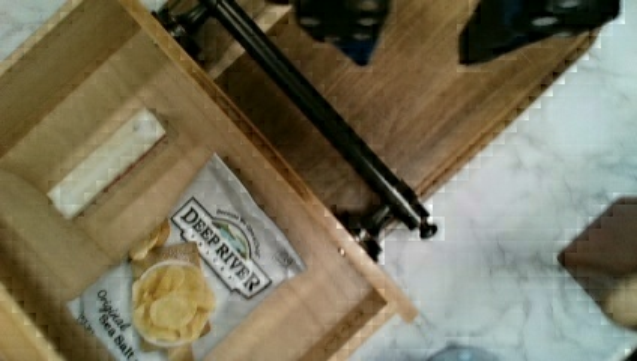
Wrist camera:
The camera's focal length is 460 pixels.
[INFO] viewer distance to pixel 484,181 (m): 0.443
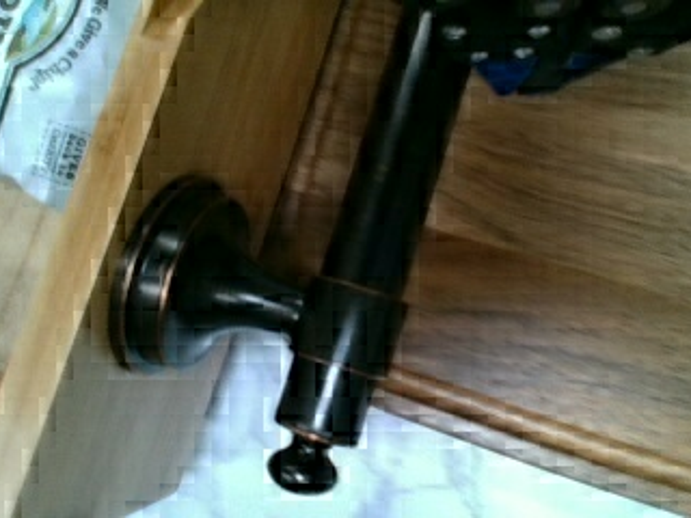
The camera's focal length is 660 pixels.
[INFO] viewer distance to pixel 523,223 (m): 0.222
